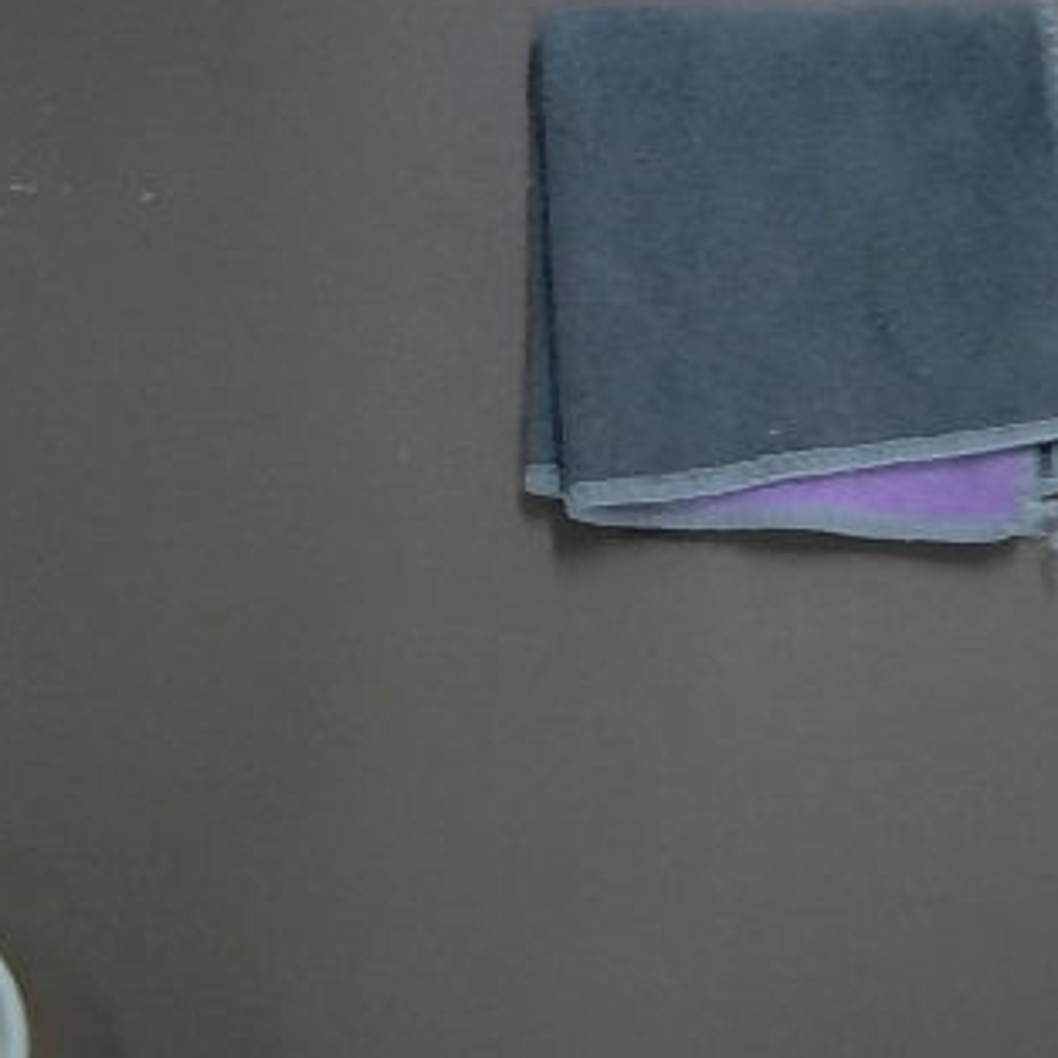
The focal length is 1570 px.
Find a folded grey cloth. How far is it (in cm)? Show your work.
Pixel: (805, 252)
Edge pixels: (832, 538), (846, 12)
Size in pixels = sqrt((846 - 832)^2 + (538 - 12)^2) = 526 px
Actual size ≈ 12.5 cm
Distance from the camera = focal length * actual size / size in pixels = 1570 * 12.5 / 526 = 37.3 cm
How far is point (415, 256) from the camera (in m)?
0.359
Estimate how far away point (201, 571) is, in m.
0.340
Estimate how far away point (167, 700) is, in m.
0.333
